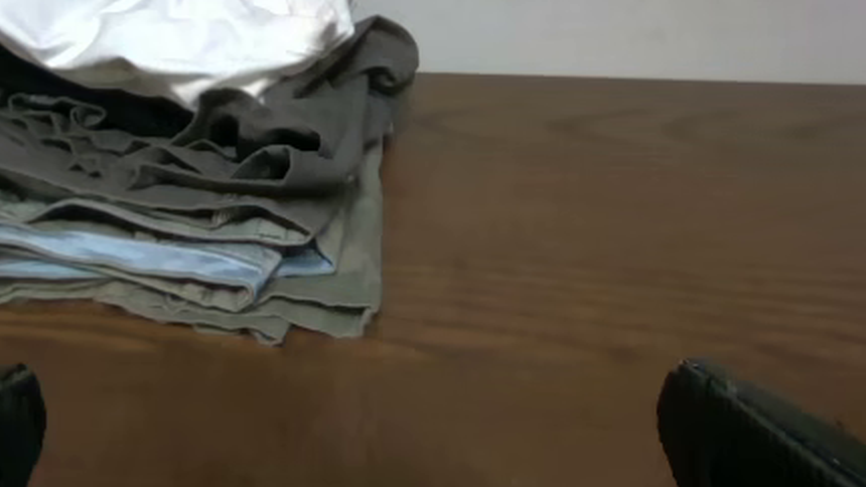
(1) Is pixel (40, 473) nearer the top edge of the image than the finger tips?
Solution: no
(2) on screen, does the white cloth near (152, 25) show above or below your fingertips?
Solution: above
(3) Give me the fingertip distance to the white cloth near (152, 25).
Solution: approximately 319 mm
